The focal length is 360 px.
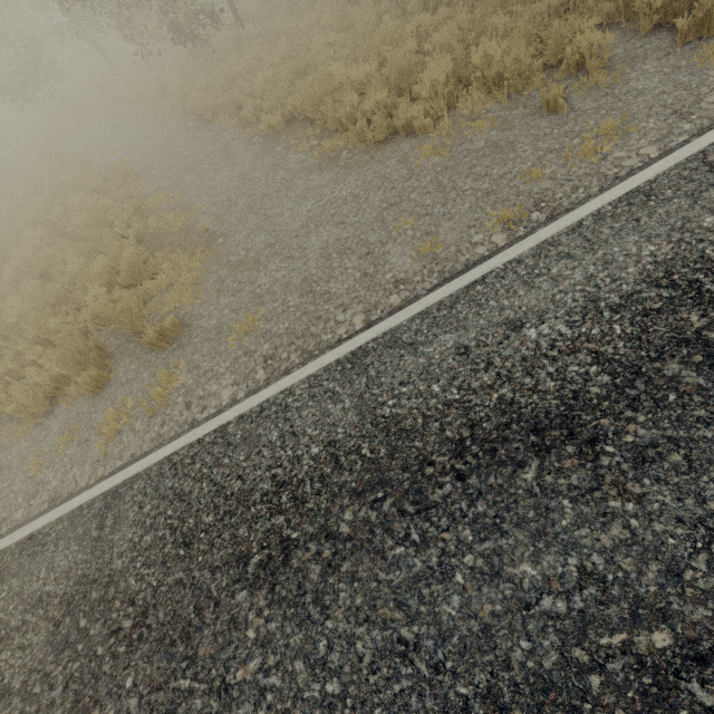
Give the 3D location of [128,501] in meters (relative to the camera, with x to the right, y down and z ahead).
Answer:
(-2.67, 1.69, 4.18)

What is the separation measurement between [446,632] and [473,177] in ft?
17.5

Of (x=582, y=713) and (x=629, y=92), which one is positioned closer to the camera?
(x=582, y=713)

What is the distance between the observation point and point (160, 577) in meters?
3.48

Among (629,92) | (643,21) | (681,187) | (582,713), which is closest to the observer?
(582,713)

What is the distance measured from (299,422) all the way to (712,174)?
490cm

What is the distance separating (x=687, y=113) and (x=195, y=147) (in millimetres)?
11378

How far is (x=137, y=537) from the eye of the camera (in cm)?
384

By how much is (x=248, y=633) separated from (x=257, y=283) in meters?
4.51

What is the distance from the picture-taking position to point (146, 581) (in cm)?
351

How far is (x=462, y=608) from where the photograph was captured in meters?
2.48

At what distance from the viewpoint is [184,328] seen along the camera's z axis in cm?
586

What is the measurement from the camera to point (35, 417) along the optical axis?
6.02 meters

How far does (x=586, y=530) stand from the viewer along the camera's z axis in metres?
2.45

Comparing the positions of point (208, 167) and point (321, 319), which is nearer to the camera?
point (321, 319)

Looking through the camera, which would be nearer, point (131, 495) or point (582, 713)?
point (582, 713)

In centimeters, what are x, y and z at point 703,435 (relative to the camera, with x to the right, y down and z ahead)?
(241, 55, 248)

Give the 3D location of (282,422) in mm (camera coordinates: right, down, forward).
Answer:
(-819, 721, 3943)

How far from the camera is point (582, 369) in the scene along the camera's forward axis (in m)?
3.02

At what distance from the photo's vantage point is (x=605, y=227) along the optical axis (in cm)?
373

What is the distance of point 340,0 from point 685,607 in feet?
53.4

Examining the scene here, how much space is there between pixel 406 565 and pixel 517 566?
0.79 m

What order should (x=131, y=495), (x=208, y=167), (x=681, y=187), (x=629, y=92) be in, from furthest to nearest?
(x=208, y=167), (x=629, y=92), (x=131, y=495), (x=681, y=187)
